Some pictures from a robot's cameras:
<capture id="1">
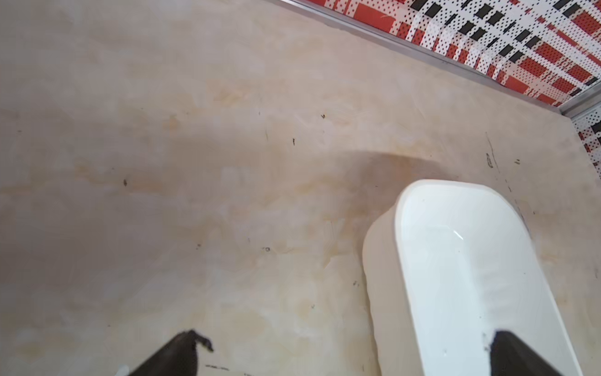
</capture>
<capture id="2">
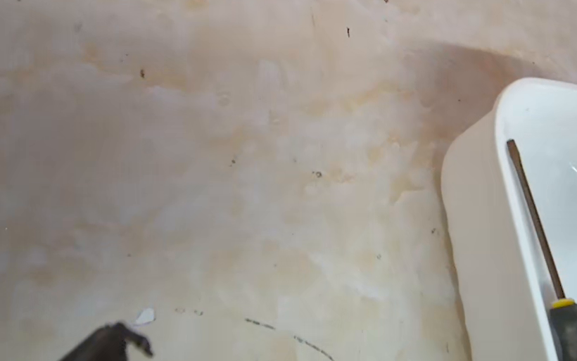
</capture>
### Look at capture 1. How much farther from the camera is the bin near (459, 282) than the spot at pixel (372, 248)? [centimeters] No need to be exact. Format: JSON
{"estimate_cm": 5}

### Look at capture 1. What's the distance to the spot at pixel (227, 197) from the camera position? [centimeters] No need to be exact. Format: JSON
{"estimate_cm": 24}

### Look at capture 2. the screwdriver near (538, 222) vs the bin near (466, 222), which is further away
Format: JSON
{"estimate": "screwdriver"}

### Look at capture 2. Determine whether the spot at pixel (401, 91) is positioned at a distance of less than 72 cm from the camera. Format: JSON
{"estimate": true}

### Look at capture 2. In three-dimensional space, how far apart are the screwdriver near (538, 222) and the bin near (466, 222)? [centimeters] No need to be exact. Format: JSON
{"estimate_cm": 8}

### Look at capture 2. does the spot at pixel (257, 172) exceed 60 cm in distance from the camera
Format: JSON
{"estimate": false}

